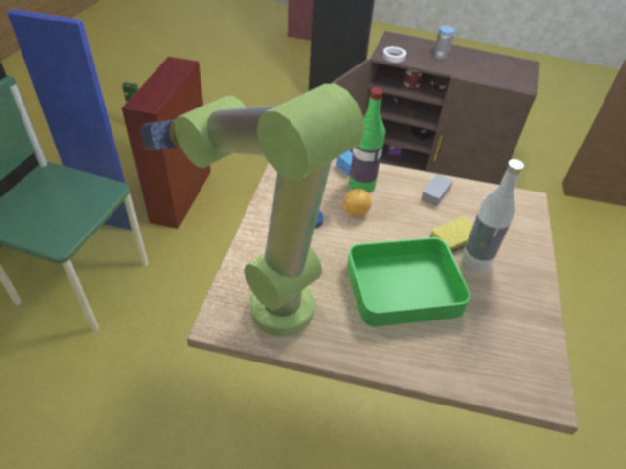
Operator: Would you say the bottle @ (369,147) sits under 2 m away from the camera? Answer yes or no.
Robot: Yes
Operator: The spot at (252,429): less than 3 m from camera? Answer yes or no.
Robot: Yes
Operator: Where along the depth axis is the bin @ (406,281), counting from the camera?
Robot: ~1.24 m
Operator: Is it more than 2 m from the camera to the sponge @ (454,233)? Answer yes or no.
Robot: No
